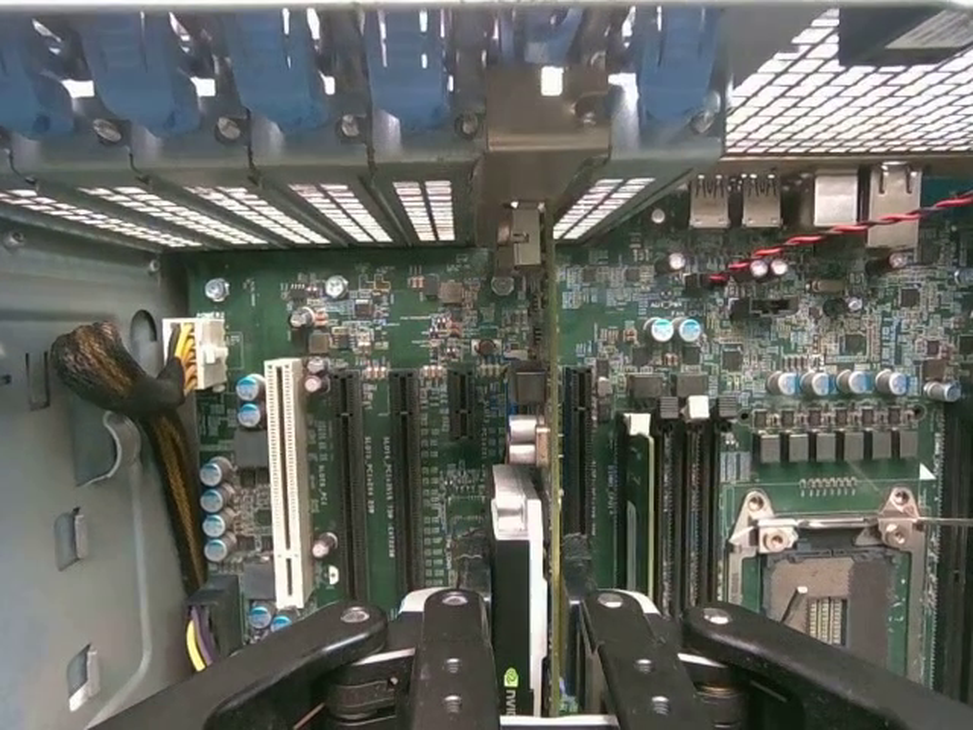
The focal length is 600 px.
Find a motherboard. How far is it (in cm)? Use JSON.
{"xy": [751, 429], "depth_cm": 21.9}
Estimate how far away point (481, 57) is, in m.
0.10
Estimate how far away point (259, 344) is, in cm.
21.1
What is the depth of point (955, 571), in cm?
22.5
